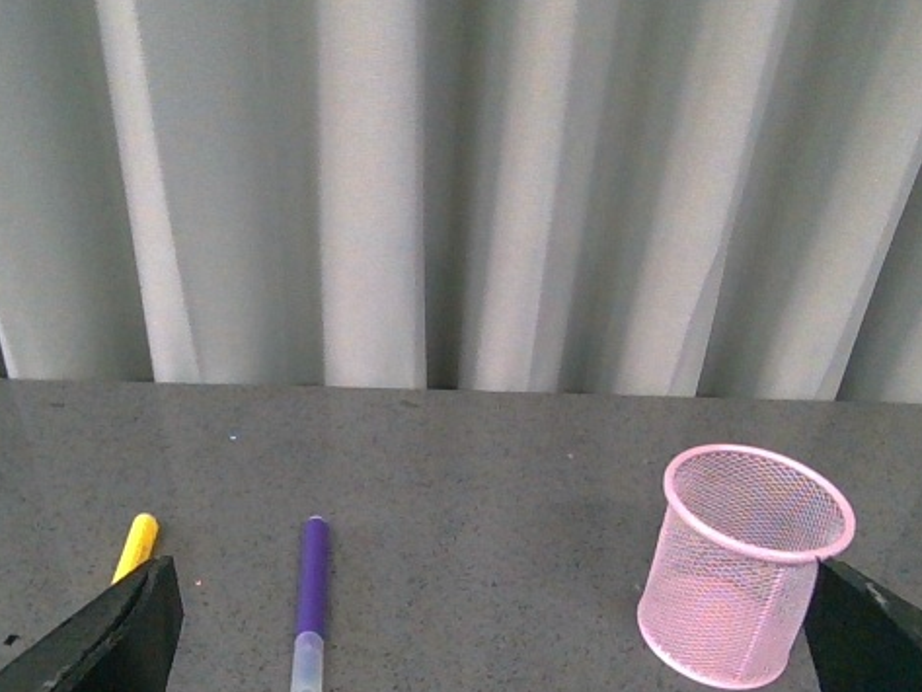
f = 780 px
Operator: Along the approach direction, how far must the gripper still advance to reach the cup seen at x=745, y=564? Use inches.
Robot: ~7.8 inches.
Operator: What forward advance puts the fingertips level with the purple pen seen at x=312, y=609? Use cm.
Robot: ~24.2 centimetres.
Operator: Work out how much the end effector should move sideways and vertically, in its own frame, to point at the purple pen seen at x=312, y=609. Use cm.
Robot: Left by 6.4 centimetres, down by 23.0 centimetres.
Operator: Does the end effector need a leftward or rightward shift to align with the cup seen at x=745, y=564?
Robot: Right.
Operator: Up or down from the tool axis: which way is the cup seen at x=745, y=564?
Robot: Down.
